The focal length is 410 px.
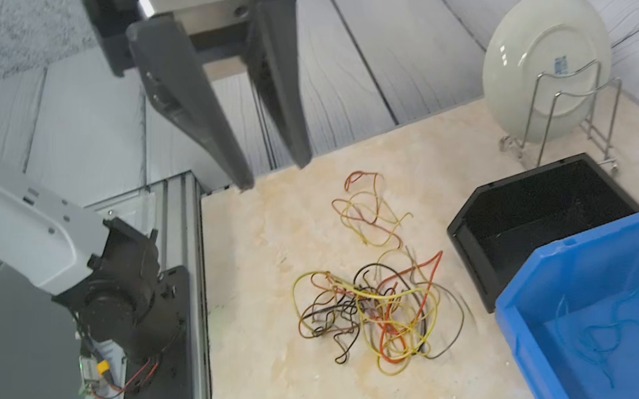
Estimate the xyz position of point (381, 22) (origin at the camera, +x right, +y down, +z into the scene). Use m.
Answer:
(0.103, -0.254, 0.654)

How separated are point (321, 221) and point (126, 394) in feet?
0.953

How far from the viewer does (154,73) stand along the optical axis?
0.209 m

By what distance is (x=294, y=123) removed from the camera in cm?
24.0

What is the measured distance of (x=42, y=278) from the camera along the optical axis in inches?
16.03

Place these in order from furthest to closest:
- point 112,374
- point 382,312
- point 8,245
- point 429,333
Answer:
point 112,374 → point 382,312 → point 429,333 → point 8,245

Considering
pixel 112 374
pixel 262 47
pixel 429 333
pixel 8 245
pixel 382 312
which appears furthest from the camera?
pixel 112 374

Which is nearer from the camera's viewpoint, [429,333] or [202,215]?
[429,333]

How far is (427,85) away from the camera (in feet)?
2.390

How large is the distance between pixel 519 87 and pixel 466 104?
0.196 metres

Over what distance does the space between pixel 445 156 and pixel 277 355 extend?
0.357 m

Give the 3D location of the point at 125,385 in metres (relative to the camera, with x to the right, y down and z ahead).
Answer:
(-0.200, 0.186, 0.471)

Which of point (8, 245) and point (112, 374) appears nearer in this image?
point (8, 245)

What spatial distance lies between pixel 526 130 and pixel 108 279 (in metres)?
0.494

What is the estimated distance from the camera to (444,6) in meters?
0.656

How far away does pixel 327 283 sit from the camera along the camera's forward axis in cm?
51.4

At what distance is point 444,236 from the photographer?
1.672 ft

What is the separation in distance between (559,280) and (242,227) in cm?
43.2

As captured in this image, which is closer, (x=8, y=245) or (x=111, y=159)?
(x=8, y=245)

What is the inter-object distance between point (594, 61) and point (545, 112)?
0.250 feet

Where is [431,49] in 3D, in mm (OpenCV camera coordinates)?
(194, -235, 691)

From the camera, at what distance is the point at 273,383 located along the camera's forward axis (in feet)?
1.462

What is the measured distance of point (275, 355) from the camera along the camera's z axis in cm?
46.8
